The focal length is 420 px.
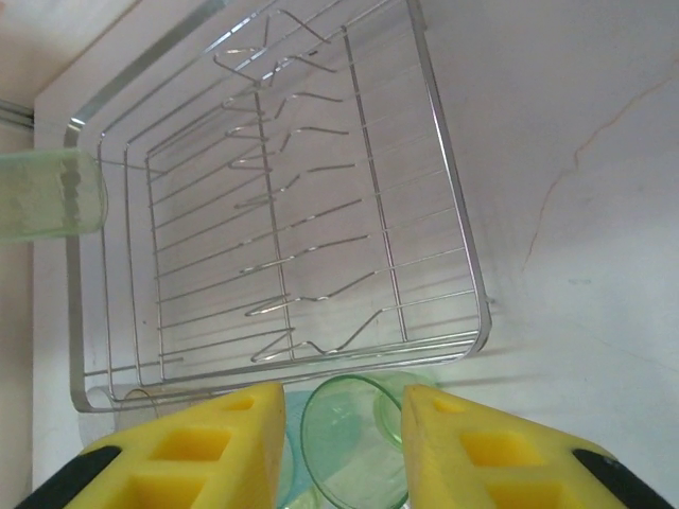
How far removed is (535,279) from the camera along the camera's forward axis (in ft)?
0.947

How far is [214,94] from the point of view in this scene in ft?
1.619

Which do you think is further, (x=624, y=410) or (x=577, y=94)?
(x=577, y=94)

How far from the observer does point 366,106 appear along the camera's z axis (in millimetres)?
374

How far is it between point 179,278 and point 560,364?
40.8cm

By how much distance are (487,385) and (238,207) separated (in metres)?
0.299

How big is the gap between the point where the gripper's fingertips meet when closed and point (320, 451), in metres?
0.219

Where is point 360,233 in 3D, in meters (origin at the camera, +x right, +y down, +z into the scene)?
(0.020, -0.018, 0.367)

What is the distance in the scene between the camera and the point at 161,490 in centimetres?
5.9

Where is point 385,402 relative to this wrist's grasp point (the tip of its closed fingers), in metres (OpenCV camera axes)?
(0.038, 0.088, 0.248)

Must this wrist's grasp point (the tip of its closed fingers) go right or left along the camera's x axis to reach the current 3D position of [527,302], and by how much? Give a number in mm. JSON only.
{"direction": "right", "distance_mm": 132}

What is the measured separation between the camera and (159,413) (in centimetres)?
38.1

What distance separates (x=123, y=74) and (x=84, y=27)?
358 mm

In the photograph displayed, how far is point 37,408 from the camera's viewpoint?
674 millimetres

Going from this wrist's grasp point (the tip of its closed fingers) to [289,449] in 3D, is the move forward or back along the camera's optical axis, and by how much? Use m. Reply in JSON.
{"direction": "forward", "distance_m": 0.178}

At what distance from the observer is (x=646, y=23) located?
265mm

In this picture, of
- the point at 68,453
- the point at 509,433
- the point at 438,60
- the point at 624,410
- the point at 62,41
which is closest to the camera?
the point at 509,433

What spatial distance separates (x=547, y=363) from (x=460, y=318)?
0.213ft

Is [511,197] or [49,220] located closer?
[511,197]

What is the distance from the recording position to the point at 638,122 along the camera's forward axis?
263 mm

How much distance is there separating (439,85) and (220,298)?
1.006 ft

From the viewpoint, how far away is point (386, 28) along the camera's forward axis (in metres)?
0.369

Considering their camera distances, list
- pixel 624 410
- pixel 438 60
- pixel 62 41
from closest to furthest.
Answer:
pixel 624 410, pixel 438 60, pixel 62 41

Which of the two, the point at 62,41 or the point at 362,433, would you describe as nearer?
the point at 362,433

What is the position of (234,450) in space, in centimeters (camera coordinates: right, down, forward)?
(-1.6, 3.0, 6.4)

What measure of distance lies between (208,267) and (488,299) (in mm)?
307

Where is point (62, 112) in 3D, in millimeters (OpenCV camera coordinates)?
(-480, -247, 719)
